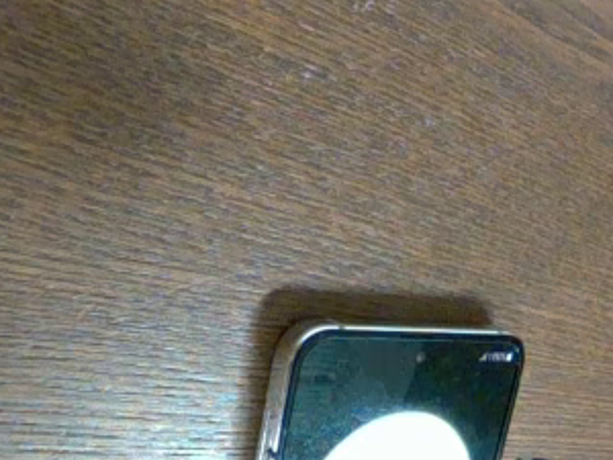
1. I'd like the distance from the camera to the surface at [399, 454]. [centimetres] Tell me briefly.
Maybe 16.2 centimetres.
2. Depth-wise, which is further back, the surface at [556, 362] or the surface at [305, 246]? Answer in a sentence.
The surface at [556, 362] is the farther one.
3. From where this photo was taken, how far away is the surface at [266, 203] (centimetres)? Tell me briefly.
Looks like 14.2 centimetres.
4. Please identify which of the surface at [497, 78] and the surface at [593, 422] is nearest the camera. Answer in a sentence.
The surface at [497, 78] is the nearer one.
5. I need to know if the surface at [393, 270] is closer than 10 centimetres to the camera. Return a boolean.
False
